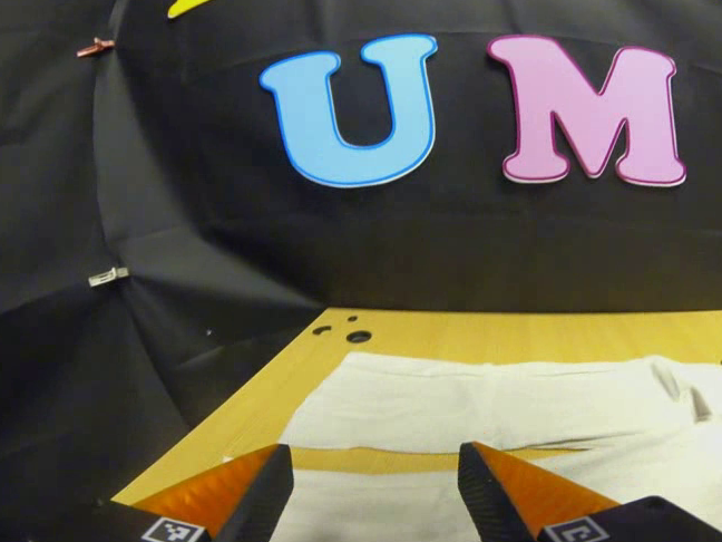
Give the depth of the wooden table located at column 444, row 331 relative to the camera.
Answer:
70.1 centimetres
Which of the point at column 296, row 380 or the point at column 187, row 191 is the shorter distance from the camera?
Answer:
The point at column 296, row 380
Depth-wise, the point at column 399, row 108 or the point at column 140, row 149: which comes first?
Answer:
The point at column 399, row 108
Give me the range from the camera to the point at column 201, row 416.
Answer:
84.6 centimetres
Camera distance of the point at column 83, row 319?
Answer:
62.1 centimetres
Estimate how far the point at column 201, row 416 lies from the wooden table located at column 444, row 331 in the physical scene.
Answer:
70.9 centimetres
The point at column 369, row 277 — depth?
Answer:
76.5 centimetres
